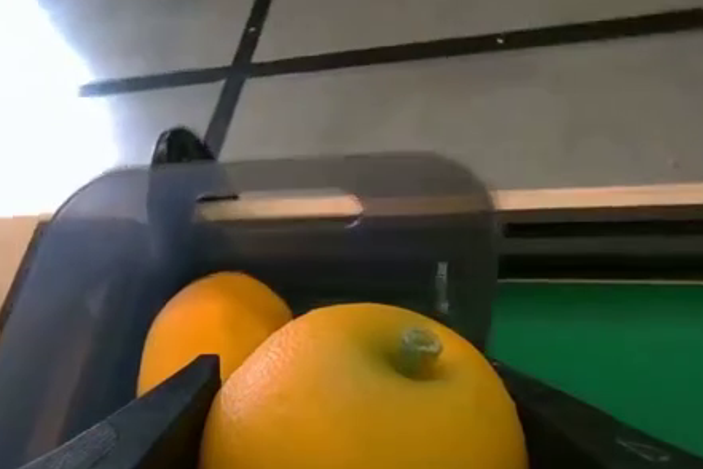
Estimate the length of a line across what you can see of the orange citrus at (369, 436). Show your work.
Real span ≈ 4.8 cm
Edges: (204, 436), (523, 436)
Span in the image = 523 − 204 = 319 px
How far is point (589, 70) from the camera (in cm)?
121.9
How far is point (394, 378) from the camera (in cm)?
7.7
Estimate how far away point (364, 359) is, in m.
0.079
